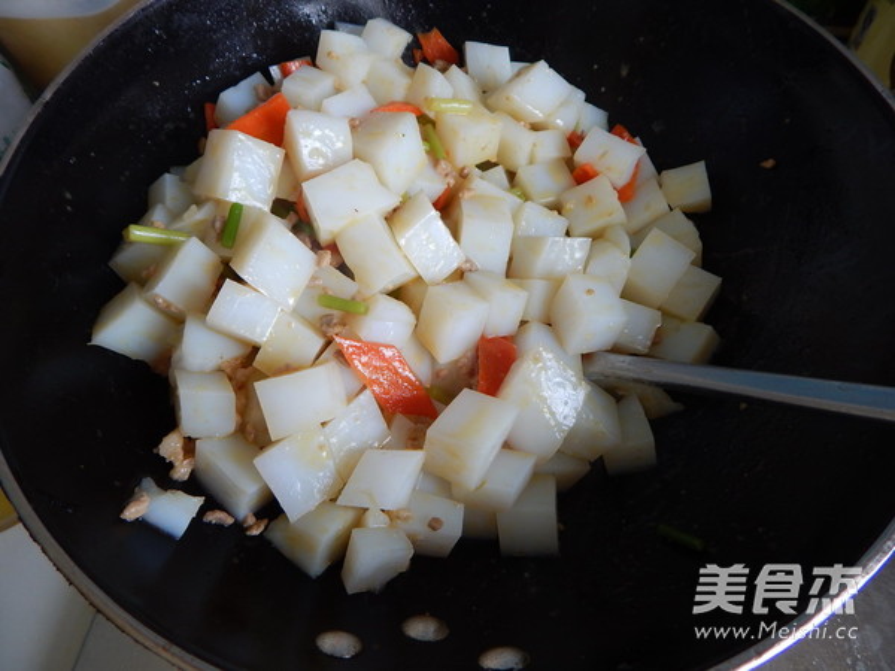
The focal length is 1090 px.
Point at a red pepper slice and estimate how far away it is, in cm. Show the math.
Pixel: (388, 377)
Edges: (336, 336), (434, 418)
Size in the image = sqrt((434 - 336)**2 + (418 - 336)**2) = 128 px
Physical size ~ 3.1 cm
Depth = focal length * physical size / size in the image = 1090 * 3.1 / 128 = 26.4 cm
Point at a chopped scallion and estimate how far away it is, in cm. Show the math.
Pixel: (154, 234)
Edges: (124, 233), (191, 236)
Size in the image = sqrt((191 - 124)**2 + (236 - 233)**2) = 67 px
Physical size ~ 1.6 cm
Depth = focal length * physical size / size in the image = 1090 * 1.6 / 67 = 26.0 cm
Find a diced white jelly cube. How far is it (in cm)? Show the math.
Pixel: (542, 401)
Edges: (539, 461), (545, 349)
Size in the image = sqrt((545 - 539)**2 + (461 - 349)**2) = 112 px
Physical size ~ 2.7 cm
Depth = focal length * physical size / size in the image = 1090 * 2.7 / 112 = 26.3 cm
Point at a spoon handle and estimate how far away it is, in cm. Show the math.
Pixel: (746, 385)
Edges: (585, 361), (892, 403)
Size in the image = sqrt((892 - 585)**2 + (403 - 361)**2) = 310 px
Physical size ~ 6.7 cm
Depth = focal length * physical size / size in the image = 1090 * 6.7 / 310 = 23.6 cm
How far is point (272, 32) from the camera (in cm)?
29.4
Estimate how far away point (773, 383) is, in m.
0.235
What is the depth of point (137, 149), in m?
0.275
